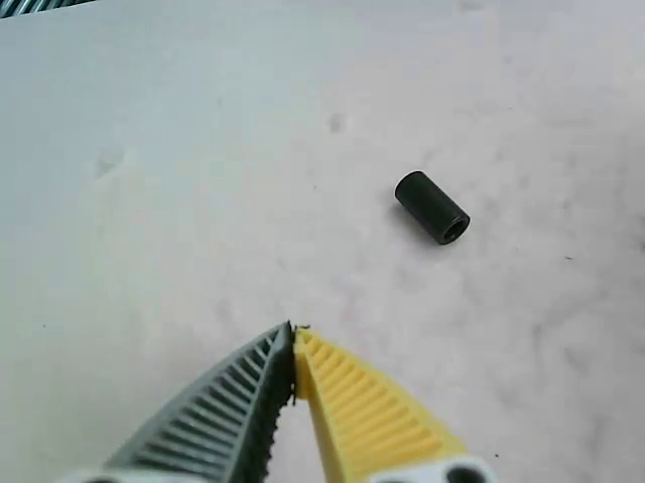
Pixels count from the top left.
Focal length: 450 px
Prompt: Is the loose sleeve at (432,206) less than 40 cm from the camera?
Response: yes

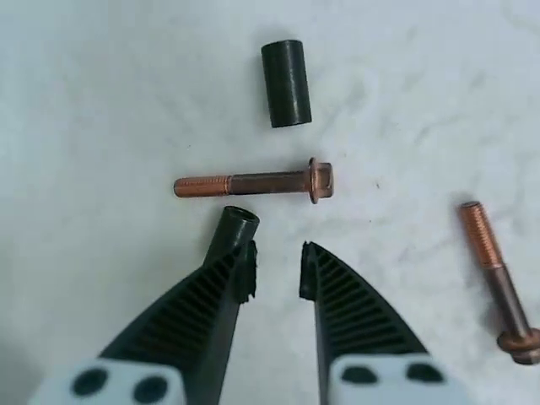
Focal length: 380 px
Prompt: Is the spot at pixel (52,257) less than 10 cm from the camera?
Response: no

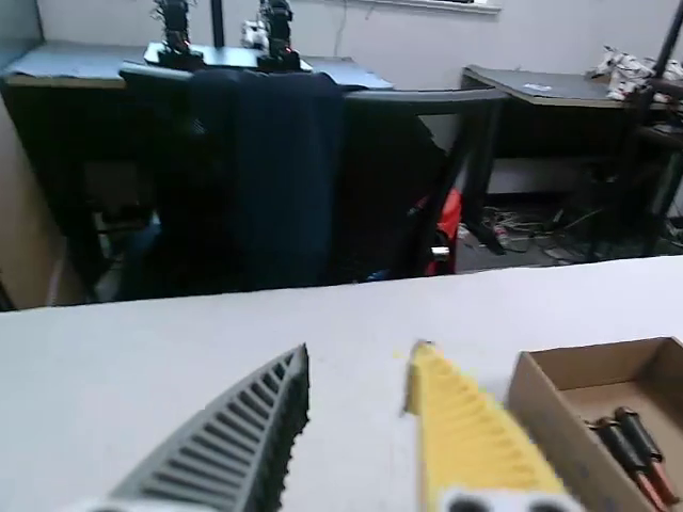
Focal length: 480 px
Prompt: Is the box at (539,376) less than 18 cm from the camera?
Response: no

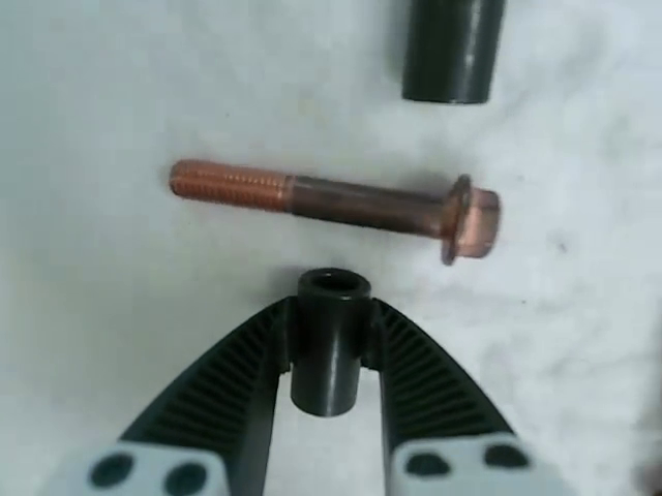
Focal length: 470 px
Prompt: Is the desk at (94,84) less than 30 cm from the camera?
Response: yes

